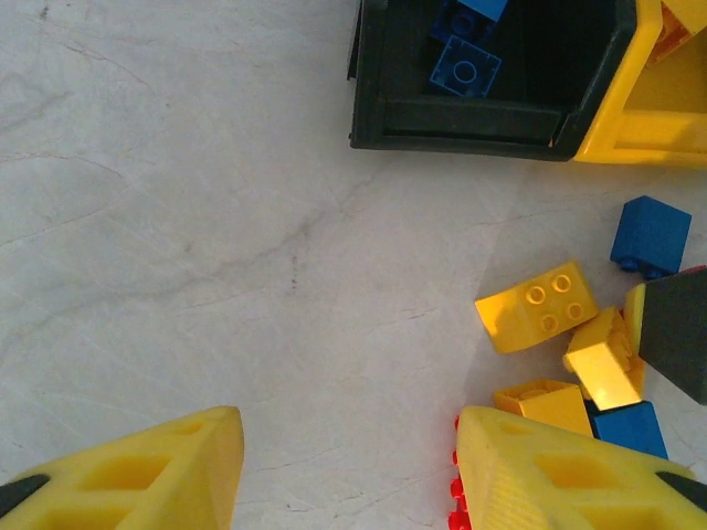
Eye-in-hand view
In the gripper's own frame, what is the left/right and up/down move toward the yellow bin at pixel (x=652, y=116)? right: 15.5 centimetres and up: 4.5 centimetres
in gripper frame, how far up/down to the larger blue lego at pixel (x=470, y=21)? up: 9.0 centimetres
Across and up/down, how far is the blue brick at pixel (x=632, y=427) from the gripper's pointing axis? right: 13.9 centimetres and down: 9.0 centimetres
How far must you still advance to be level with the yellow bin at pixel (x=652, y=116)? ~16.2 centimetres
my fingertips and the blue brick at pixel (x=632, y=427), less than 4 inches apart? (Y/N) N
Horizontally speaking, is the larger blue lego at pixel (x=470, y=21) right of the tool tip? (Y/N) Y
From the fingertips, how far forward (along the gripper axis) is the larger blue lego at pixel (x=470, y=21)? ~20.8 centimetres
